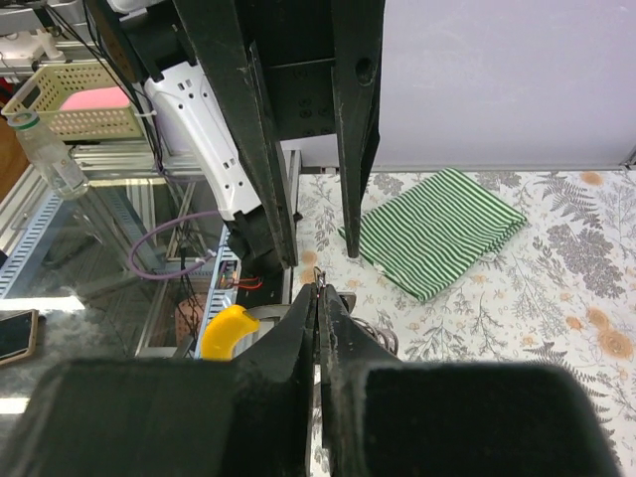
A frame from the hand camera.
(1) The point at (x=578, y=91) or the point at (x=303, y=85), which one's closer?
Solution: Going with the point at (x=303, y=85).
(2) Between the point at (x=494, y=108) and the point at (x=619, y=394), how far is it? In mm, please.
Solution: Estimated: 523 mm.
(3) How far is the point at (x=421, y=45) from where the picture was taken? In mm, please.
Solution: 658 mm.
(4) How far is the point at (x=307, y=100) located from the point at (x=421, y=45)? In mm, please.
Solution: That's roughly 570 mm.
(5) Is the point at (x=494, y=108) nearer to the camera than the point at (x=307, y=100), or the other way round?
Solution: Closer: the point at (x=307, y=100)
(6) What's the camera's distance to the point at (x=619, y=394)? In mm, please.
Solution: About 504 mm from the camera.
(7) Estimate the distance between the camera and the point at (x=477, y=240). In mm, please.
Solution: Roughly 651 mm from the viewpoint.
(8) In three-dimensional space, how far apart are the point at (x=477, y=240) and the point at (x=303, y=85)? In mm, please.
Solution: Best guess: 546 mm.
